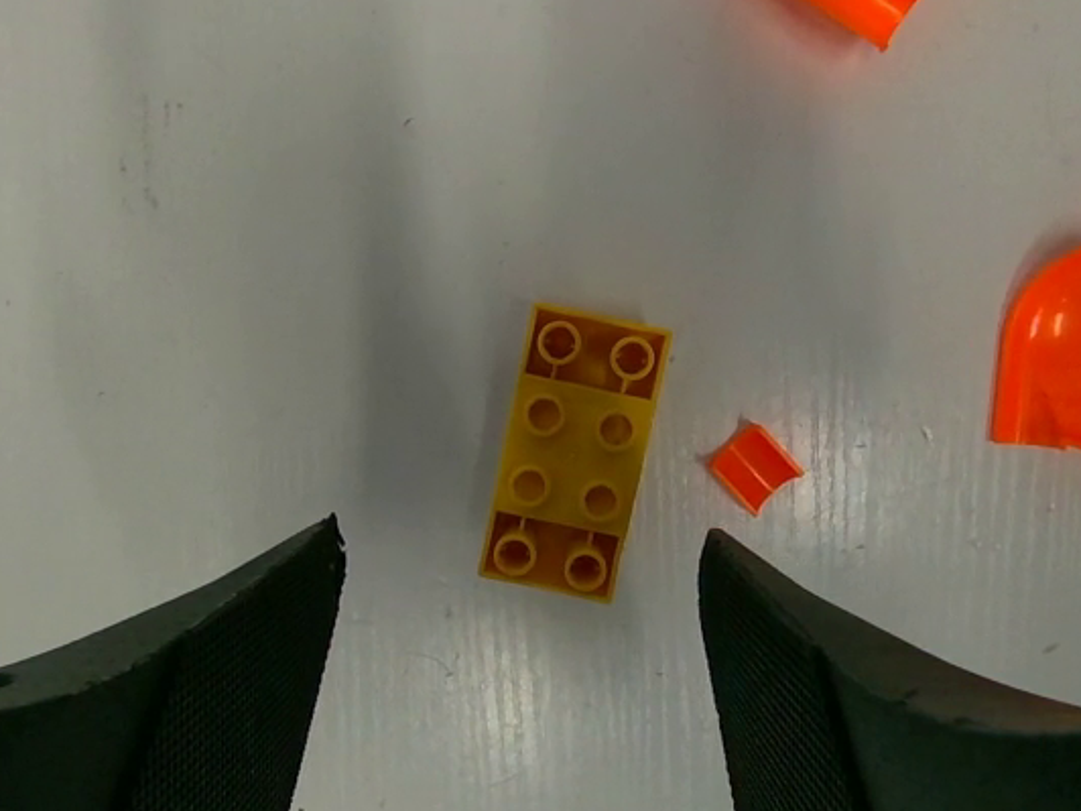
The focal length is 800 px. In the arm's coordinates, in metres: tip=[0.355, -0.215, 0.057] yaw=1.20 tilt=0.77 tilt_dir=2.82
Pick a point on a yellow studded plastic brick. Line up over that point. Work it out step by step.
Yellow studded plastic brick: at (574, 452)
Going straight down, the gripper lands at: (530, 513)
Error right in the picture ~ 0.010 m
Error up in the picture ~ 0.013 m
Picture right, in the arm's axes = (cos(yaw), sin(yaw)) = (cos(1.20), sin(1.20)) = (0.362, 0.932)
Picture up, in the arm's axes = (-sin(yaw), cos(yaw)) = (-0.932, 0.362)
Move = error right * picture right + error up * picture up = 0.010 * (0.362, 0.932) + 0.013 * (-0.932, 0.362) = (-0.008, 0.014) m
Goal = tip + move = (0.355, -0.215) + (-0.008, 0.014) = (0.347, -0.201) m
Distance to move = sqrt((-0.008)**2 + 0.014**2) = 0.016 m
Lined up before moving (within 0.02 m)? 0.016 < 0.02, so yes
